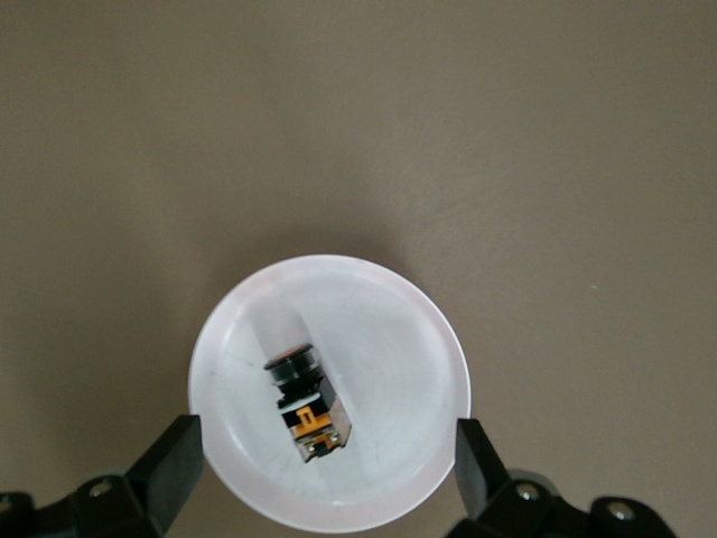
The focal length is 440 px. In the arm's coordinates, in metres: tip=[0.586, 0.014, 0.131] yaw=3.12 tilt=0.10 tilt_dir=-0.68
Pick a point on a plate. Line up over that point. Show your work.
Plate: at (387, 326)
Spot straight below the gripper: (358, 349)
Error right in the image: about 0.020 m
Error up in the image: about 0.016 m
Image right, in the arm's axes = (cos(yaw), sin(yaw)) = (cos(3.12), sin(3.12)) = (-1.000, 0.022)
Image up, in the arm's axes = (-sin(yaw), cos(yaw)) = (-0.022, -1.000)
Move = error right * image right + error up * image up = 0.020 * (-1.000, 0.022) + 0.016 * (-0.022, -1.000) = (-0.020, -0.016) m
Goal = tip + move = (0.586, 0.014) + (-0.020, -0.016) = (0.566, -0.002) m
Distance to move = sqrt((-0.020)^2 + (-0.016)^2) = 0.026 m
Lined up before the move (within 0.02 m)? 0.026 >= 0.02, so no
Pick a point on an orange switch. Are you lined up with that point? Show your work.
Orange switch: at (306, 407)
Spot straight below the gripper: (358, 349)
Error right in the image: about -0.029 m
Error up in the image: about -0.028 m
Image right, in the arm's axes = (cos(yaw), sin(yaw)) = (cos(3.12), sin(3.12)) = (-1.000, 0.022)
Image up, in the arm's axes = (-sin(yaw), cos(yaw)) = (-0.022, -1.000)
Move = error right * image right + error up * image up = -0.029 * (-1.000, 0.022) + (-0.028) * (-0.022, -1.000) = (0.030, 0.027) m
Goal = tip + move = (0.586, 0.014) + (0.030, 0.027) = (0.616, 0.041) m
Distance to move = sqrt(0.030^2 + 0.027^2) = 0.040 m
Lined up (within 0.02 m)? 0.040 >= 0.02, so no
